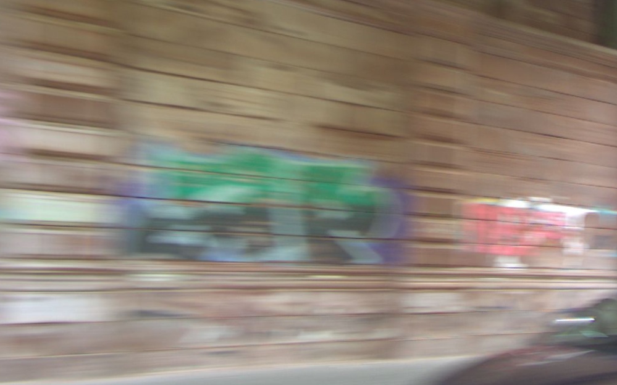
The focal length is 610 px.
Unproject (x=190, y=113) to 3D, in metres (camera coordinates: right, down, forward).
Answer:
(-1.21, -0.79, 6.85)

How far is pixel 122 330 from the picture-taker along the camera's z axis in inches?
253

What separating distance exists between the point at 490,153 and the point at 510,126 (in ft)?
1.67

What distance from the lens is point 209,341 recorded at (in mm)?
6703

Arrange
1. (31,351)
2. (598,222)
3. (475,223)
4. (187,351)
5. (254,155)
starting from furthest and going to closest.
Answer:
(598,222) → (475,223) → (254,155) → (187,351) → (31,351)

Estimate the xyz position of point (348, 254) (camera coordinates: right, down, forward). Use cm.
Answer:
(49, 71, 735)

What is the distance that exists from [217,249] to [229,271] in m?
0.26

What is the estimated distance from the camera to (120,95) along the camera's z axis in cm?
666

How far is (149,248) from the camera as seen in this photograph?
6634 mm

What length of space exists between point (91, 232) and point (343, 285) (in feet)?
9.01

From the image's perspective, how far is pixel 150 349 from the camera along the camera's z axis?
21.1 ft

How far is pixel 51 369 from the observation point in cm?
608

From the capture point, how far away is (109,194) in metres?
6.57

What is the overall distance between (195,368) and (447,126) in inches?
163

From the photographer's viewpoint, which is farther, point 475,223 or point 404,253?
point 475,223

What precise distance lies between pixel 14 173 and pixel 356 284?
3653 millimetres

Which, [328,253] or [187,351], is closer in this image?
[187,351]

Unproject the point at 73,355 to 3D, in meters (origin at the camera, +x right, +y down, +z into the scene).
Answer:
(-2.22, 1.51, 6.11)

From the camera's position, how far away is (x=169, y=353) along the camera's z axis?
6.54 metres

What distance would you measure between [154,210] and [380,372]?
300cm

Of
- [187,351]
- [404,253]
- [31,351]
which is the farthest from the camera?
[404,253]

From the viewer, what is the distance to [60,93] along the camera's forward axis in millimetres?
6381

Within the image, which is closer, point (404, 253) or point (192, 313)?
point (192, 313)
